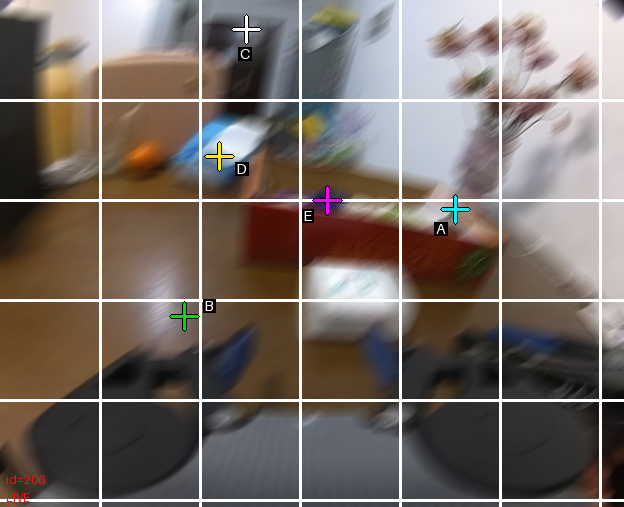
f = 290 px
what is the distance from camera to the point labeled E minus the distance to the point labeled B 243mm
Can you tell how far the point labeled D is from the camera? 408mm
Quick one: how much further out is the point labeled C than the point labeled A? 2998mm
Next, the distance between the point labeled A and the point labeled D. 387mm
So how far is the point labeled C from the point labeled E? 4717mm
